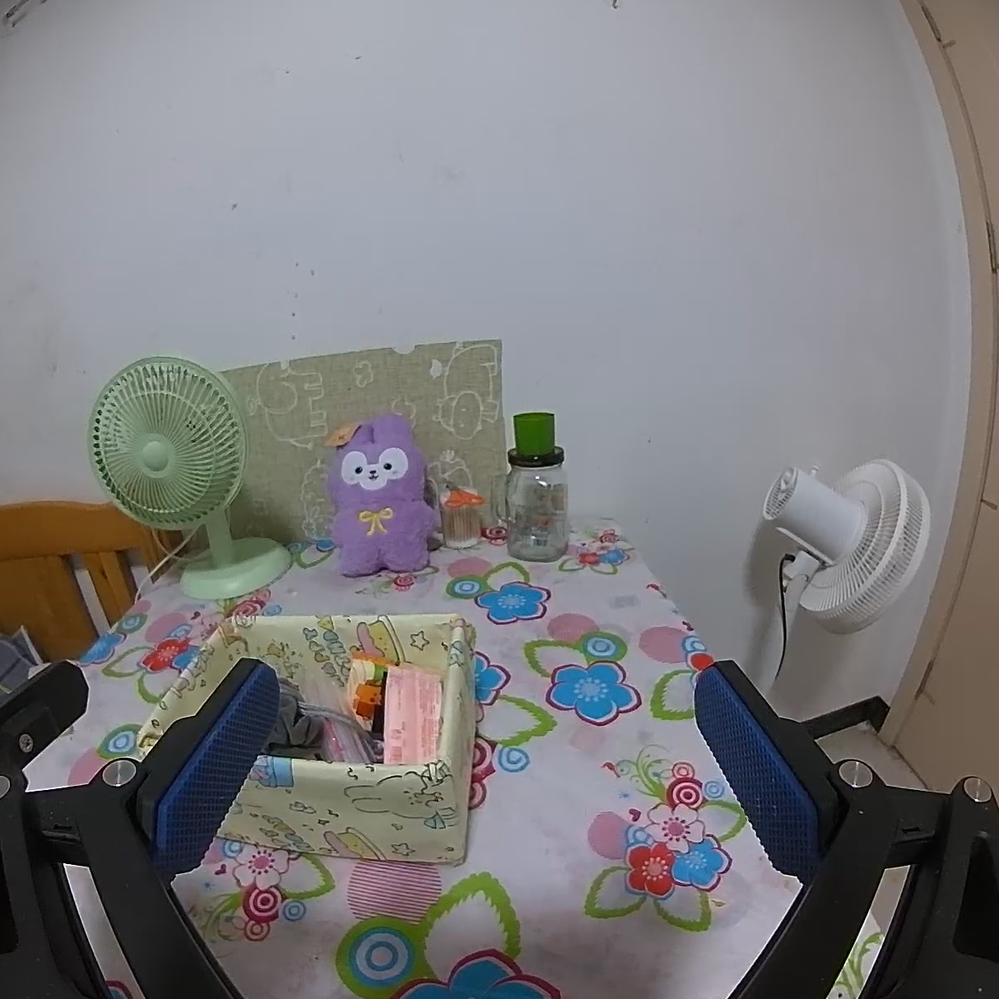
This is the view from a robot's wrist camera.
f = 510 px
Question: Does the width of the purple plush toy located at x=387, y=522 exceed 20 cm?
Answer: no

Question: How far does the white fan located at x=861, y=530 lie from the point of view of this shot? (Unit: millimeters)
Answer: 627 mm

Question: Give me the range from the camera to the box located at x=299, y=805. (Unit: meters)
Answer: 0.244 m

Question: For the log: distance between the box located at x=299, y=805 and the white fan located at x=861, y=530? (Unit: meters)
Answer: 0.801 m

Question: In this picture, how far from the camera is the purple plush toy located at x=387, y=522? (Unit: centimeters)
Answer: 65.4 cm

